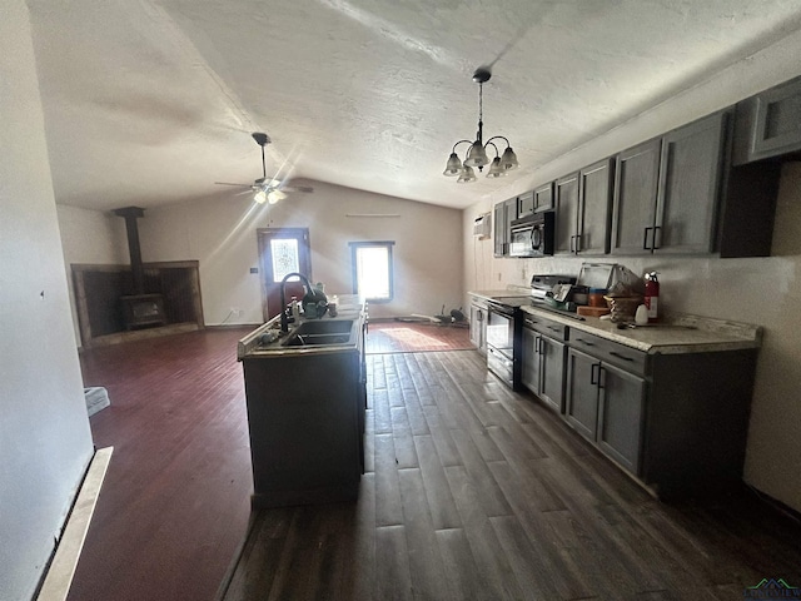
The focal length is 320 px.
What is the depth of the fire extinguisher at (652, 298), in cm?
216.4
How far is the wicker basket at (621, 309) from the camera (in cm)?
223.4
